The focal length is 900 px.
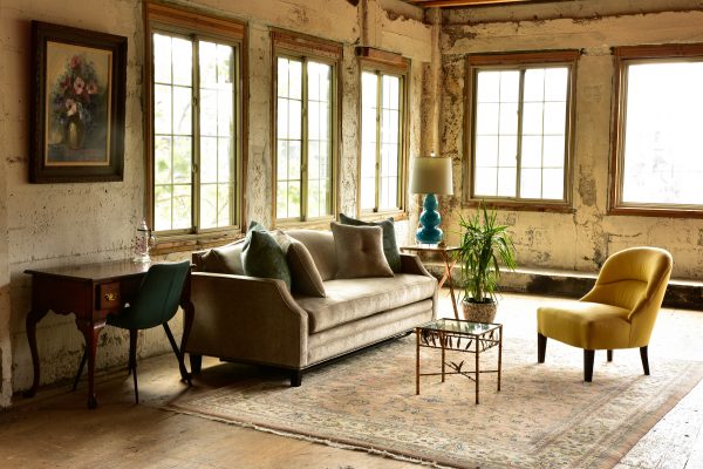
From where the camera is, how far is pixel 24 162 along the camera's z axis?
5.75m

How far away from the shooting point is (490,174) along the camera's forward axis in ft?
35.6

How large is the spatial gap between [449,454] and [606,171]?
619 centimetres

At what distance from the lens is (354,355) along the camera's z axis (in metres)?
7.02

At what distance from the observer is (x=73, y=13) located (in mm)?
6000

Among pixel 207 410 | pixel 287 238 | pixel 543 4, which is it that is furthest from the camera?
pixel 543 4

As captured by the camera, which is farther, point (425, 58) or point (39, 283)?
point (425, 58)

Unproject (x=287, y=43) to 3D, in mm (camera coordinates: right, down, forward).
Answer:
(-583, -1740, 8188)

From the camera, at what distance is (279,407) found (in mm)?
5566

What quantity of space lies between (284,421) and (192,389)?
955 mm

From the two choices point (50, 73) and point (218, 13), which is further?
point (218, 13)

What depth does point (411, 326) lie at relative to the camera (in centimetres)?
759

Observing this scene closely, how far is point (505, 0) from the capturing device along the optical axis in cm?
1003

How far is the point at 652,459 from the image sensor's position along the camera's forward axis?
472 centimetres

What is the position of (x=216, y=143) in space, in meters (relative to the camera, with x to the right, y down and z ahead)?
(-1.13, -0.75, 7.45)

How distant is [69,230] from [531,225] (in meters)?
6.06

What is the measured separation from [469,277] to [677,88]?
3.68 metres

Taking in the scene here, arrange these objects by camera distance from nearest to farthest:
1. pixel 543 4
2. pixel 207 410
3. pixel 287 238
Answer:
pixel 207 410 < pixel 287 238 < pixel 543 4

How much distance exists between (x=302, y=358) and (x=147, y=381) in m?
1.09

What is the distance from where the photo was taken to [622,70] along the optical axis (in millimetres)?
9945

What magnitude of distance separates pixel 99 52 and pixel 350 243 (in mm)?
2606

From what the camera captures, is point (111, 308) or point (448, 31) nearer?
point (111, 308)

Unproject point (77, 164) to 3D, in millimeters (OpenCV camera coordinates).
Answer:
(-1855, -473, 6074)
